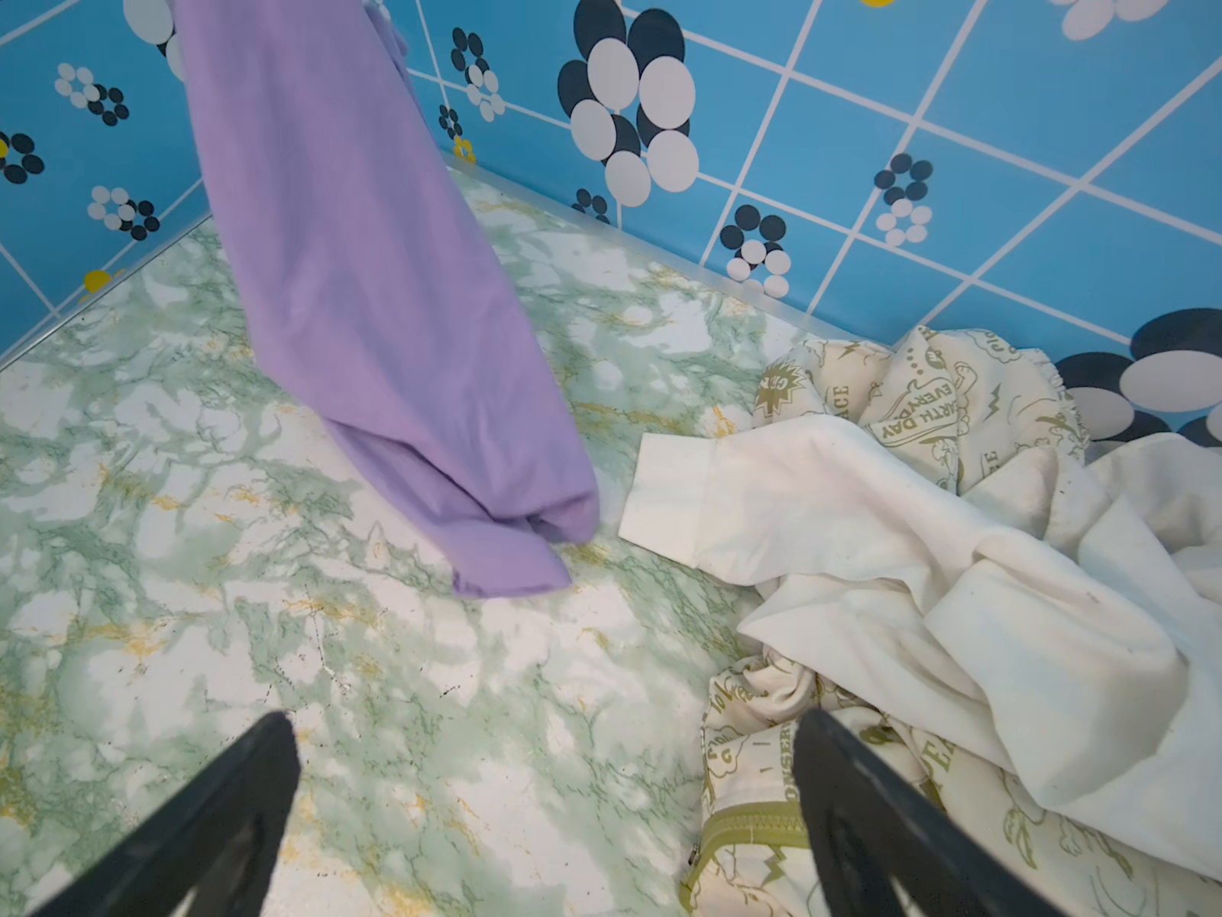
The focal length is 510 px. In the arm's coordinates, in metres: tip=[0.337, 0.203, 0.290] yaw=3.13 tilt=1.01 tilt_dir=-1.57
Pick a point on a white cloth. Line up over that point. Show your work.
White cloth: at (1063, 660)
Where the gripper would land: (539, 761)
Error right in the picture ~ 0.244 m
Error up in the picture ~ 0.034 m
Picture right, in the arm's axes = (cos(yaw), sin(yaw)) = (cos(3.13), sin(3.13)) = (-1.000, 0.012)
Picture up, in the arm's axes = (-sin(yaw), cos(yaw)) = (-0.012, -1.000)
Move = error right * picture right + error up * picture up = 0.244 * (-1.000, 0.012) + 0.034 * (-0.012, -1.000) = (-0.244, -0.031) m
Goal = tip + move = (0.337, 0.203) + (-0.244, -0.031) = (0.093, 0.172) m
Length of the move = sqrt((-0.244)**2 + (-0.031)**2) = 0.246 m
Lined up before moving (within 0.02 m)? 0.246 >= 0.02, so no
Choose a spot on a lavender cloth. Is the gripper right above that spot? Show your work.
Lavender cloth: at (442, 453)
Where the gripper would land: (539, 761)
Error right in the picture ~ -0.058 m
Error up in the picture ~ 0.154 m
Picture right, in the arm's axes = (cos(yaw), sin(yaw)) = (cos(3.13), sin(3.13)) = (-1.000, 0.012)
Picture up, in the arm's axes = (-sin(yaw), cos(yaw)) = (-0.012, -1.000)
Move = error right * picture right + error up * picture up = -0.058 * (-1.000, 0.012) + 0.154 * (-0.012, -1.000) = (0.056, -0.155) m
Goal = tip + move = (0.337, 0.203) + (0.056, -0.155) = (0.393, 0.048) m
Length of the move = sqrt(0.056**2 + (-0.155)**2) = 0.165 m
Lined up (within 0.02 m)? 0.165 >= 0.02, so no
